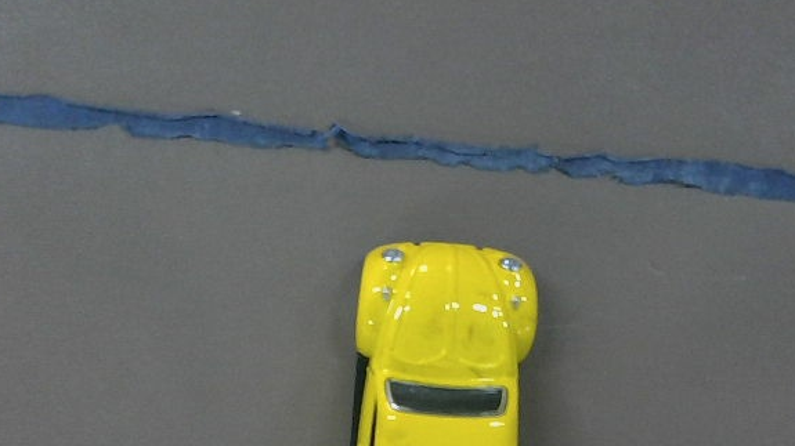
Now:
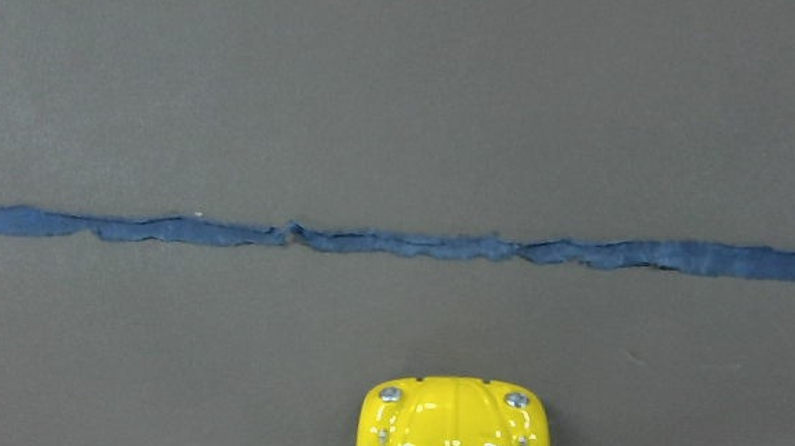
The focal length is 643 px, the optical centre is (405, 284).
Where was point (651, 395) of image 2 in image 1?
[668, 302]
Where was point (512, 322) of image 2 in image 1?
[546, 233]
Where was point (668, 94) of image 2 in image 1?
[706, 15]
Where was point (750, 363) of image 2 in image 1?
[755, 276]
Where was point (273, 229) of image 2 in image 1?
[315, 133]
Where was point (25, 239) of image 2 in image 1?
[47, 132]
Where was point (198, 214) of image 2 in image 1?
[236, 113]
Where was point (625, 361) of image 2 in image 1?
[647, 271]
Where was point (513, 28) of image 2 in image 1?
out of view
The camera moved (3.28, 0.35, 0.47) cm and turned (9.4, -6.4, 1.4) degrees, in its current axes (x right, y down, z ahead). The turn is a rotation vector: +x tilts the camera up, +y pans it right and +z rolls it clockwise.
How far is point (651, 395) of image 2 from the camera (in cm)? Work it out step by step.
Match in image 1: (668, 302)
Lens distortion: small
Corrected for the turn = (668, 302) rotated by (-9.4, 6.4, -1.4) degrees = (764, 405)
Shift in x = 764 − 651 = 113 px
Pixels from centre = 764 − 405 = 359 px
Depth = (focal length × move right − pixels from centre × move ahead) ÷ shift = (643 × 3.28 − 359 × 0.47) ÷ 113 = (2109.04 − 168.73) ÷ 113 = 1940.31 ÷ 113 = 17.2 cm
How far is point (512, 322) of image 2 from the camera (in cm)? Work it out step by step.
Match in image 1: (546, 233)
Lens distortion: small
Corrected for the turn = (546, 233) rotated by (-9.4, 6.4, -1.4) degrees = (624, 334)
Shift in x = 624 − 512 = 112 px
Pixels from centre = 624 − 405 = 219 px
Depth = (focal length × move right − pixels from centre × move ahead) ÷ shift = (643 × 3.28 − 219 × 0.47) ÷ 112 = (2109.04 − 102.93) ÷ 112 = 2006.11 ÷ 112 = 17.9 cm
